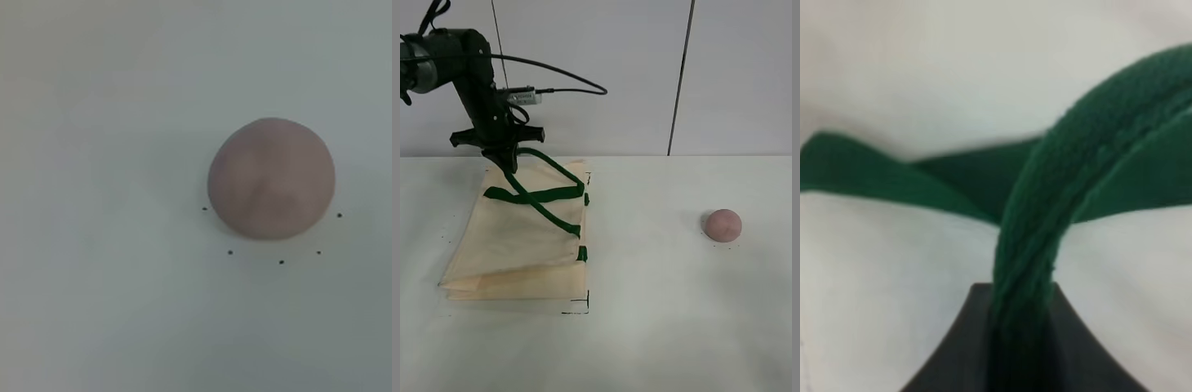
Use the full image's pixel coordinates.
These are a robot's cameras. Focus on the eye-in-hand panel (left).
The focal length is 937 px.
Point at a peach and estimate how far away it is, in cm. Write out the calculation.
Position in the image: (270, 178)
Edges: (244, 237), (300, 125)
Apparent size = √((300 − 244)² + (237 − 125)²) = 125 px
True size ≈ 6.6 cm
Distance = focal length × true size ÷ apparent size = 937 × 6.6 ÷ 125 = 49.5 cm
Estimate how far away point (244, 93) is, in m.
0.590
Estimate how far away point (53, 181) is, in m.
0.535
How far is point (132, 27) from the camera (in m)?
0.640
